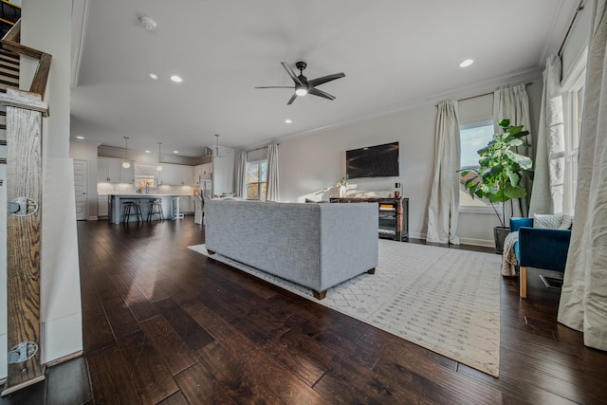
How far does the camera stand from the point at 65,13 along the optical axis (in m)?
1.02

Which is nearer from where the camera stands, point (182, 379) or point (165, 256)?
point (182, 379)

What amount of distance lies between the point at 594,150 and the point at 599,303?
87 cm

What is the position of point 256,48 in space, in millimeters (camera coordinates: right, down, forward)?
(-593, -1942, 2693)

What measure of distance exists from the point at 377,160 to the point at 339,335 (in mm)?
3994

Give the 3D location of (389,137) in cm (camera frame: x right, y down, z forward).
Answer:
(181, -138, 450)

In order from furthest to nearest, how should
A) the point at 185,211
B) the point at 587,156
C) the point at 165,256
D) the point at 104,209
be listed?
1. the point at 185,211
2. the point at 104,209
3. the point at 165,256
4. the point at 587,156

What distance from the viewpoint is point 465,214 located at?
146 inches

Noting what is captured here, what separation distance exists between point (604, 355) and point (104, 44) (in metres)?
4.99

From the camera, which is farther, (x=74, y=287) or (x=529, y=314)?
(x=529, y=314)

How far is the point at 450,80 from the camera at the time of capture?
340 cm

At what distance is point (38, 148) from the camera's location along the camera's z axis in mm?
813

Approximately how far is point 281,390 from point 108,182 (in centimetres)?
972

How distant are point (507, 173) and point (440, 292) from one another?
7.38 feet

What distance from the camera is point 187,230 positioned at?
490 centimetres

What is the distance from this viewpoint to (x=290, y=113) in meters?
4.77

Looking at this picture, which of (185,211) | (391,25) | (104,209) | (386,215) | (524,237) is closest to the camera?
(524,237)

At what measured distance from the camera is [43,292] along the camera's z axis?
3.08 feet

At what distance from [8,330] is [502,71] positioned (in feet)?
17.3

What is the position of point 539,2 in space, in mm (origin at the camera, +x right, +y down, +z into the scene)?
(2277, -1933, 2059)

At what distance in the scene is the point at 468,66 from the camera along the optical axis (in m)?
3.05

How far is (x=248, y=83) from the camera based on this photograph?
11.6ft
